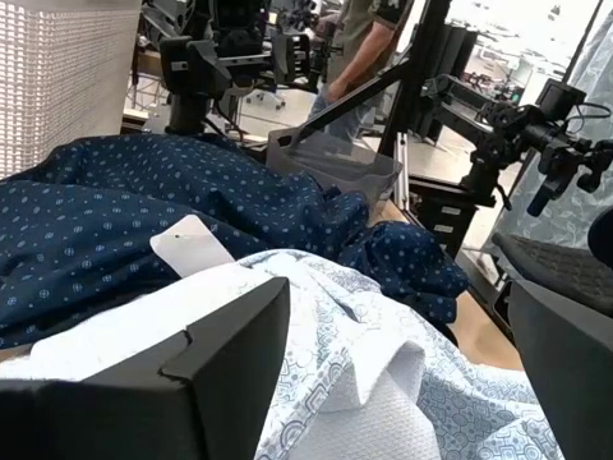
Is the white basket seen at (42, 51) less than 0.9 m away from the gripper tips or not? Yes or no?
yes
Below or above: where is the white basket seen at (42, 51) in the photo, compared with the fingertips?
above
